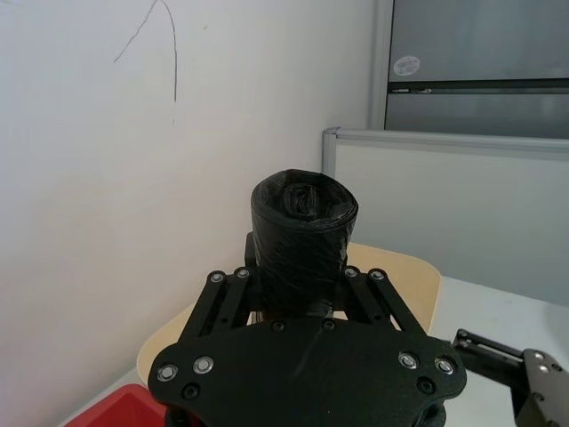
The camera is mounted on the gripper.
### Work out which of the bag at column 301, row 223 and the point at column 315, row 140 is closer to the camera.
The bag at column 301, row 223

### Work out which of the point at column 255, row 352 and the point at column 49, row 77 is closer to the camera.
The point at column 255, row 352

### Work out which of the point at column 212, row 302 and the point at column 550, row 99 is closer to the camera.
The point at column 212, row 302

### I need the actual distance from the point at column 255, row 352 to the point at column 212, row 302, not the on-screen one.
41mm

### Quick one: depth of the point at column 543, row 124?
894mm

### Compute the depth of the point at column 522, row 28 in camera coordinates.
858mm

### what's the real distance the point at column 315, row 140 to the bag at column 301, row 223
666mm

